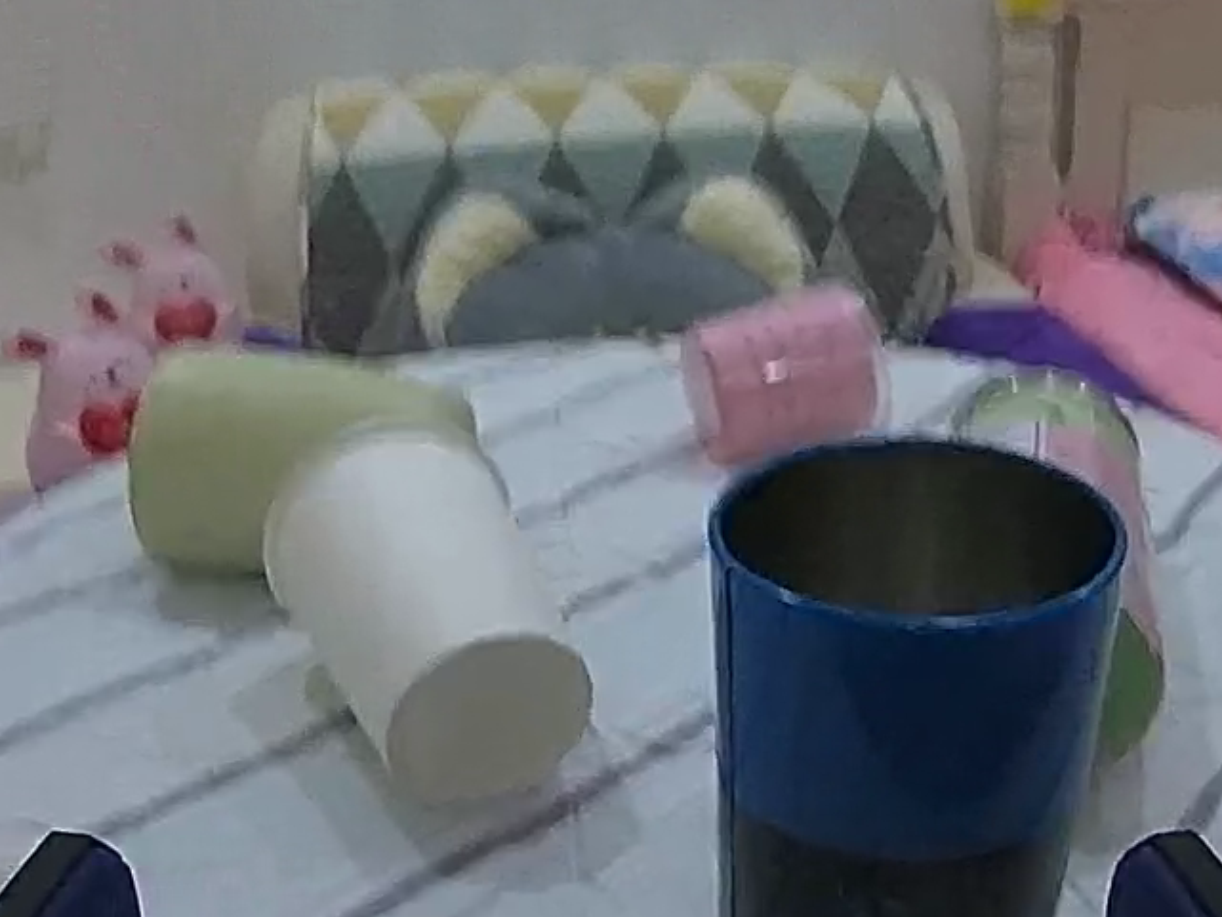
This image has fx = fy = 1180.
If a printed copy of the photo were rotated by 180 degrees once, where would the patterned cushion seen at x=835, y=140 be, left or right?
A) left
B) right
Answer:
A)
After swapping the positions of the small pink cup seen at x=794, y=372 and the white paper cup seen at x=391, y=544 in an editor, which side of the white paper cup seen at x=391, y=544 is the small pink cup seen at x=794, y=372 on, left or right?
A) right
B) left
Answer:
B)
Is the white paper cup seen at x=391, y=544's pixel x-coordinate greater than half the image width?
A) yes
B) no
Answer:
B)
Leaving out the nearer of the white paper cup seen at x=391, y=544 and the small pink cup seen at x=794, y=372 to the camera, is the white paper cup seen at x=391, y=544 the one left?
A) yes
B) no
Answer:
B)
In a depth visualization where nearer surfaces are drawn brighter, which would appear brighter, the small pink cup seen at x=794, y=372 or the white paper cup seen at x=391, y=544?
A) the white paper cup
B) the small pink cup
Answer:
A)
